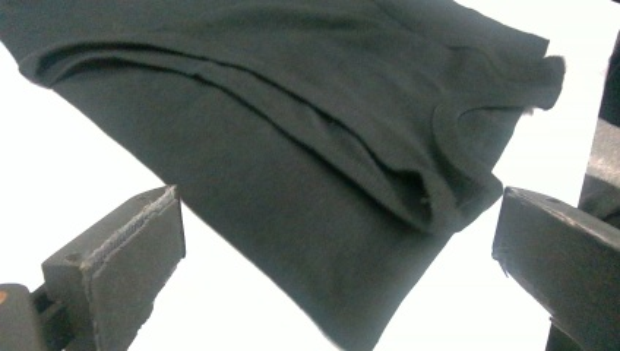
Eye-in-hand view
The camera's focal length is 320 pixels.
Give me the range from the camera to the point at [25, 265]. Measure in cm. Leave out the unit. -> 13.0
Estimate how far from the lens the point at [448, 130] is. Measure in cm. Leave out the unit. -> 21.2
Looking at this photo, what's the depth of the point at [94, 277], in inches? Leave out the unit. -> 2.1
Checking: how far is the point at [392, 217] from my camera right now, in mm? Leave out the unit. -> 168
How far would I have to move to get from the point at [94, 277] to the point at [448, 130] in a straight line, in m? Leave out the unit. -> 0.209
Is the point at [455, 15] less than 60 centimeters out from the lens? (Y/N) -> Y
